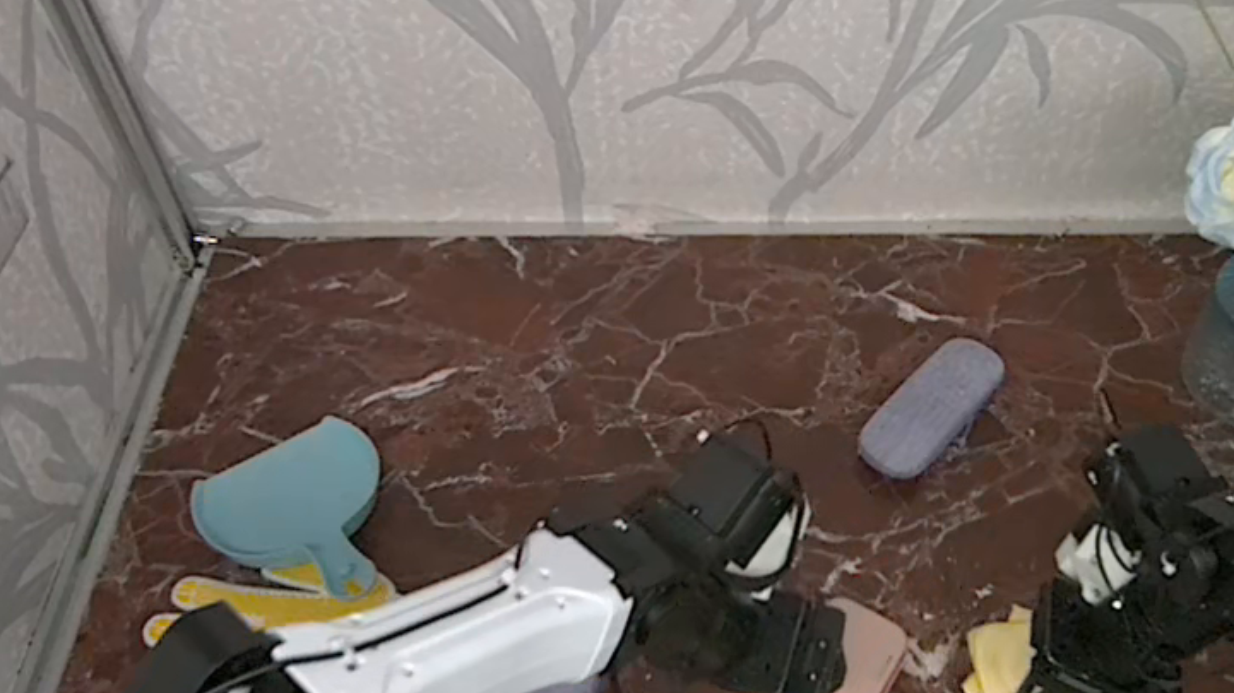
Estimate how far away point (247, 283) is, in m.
1.210
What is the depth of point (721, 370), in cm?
113.4
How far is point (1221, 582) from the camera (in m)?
0.659
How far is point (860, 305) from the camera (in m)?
1.181
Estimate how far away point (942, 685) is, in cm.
93.9
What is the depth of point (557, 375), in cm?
112.8
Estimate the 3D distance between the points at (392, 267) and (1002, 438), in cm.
59.5
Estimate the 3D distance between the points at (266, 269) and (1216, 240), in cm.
85.2
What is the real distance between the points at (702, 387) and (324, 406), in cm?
33.2
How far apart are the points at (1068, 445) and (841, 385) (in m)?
0.202
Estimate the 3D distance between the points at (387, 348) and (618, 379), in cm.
21.6
